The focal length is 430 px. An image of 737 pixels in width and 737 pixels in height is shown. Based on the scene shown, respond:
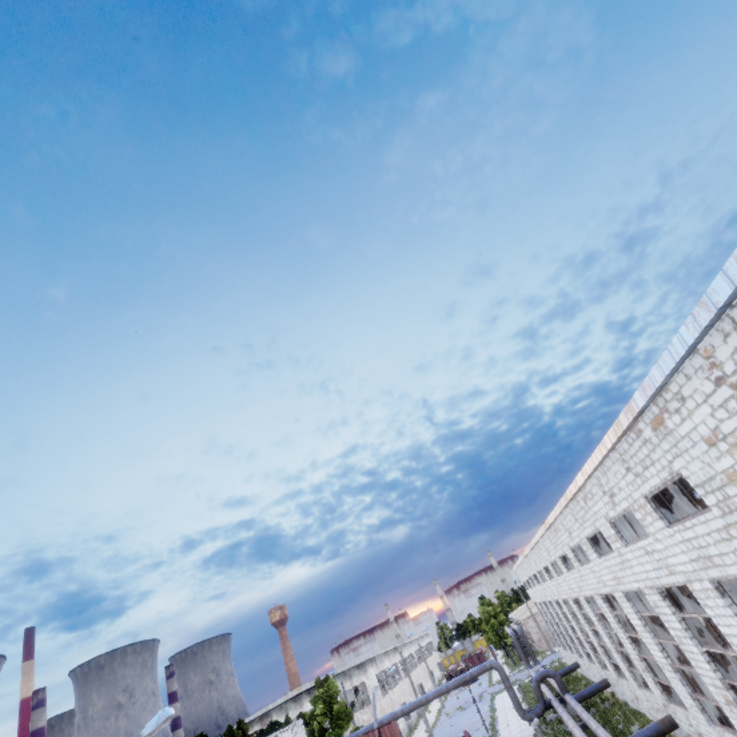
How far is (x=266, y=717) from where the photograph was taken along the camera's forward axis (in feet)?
184

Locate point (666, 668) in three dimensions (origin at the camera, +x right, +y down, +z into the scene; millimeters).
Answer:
(12972, 12959, 18186)

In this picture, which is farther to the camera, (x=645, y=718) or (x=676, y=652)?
(x=645, y=718)

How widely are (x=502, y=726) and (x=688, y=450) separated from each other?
42946mm

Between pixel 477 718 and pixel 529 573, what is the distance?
58.0 ft

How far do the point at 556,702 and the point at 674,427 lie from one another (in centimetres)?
3352

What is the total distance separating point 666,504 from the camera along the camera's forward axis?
1328cm

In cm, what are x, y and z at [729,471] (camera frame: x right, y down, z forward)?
(772, 220, 880)

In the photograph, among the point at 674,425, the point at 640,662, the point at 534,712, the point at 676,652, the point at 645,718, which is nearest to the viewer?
the point at 674,425

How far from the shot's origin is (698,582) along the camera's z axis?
1220 centimetres

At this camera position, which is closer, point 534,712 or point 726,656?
point 726,656

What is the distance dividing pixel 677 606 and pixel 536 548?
20.0 metres

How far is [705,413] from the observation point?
866cm

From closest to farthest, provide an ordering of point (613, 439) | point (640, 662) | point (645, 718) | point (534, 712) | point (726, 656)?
1. point (613, 439)
2. point (726, 656)
3. point (640, 662)
4. point (645, 718)
5. point (534, 712)

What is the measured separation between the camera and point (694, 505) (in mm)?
41166

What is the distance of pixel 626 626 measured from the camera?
22.6m

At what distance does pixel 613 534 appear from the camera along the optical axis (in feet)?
55.4

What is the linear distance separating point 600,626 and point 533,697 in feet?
73.9

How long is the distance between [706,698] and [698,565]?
357 inches

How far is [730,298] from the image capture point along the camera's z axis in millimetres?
6626

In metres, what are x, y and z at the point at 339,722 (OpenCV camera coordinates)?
(-2.43, 31.98, 39.48)

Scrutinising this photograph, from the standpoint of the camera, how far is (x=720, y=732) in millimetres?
15855

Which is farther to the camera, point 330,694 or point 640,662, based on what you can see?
point 330,694
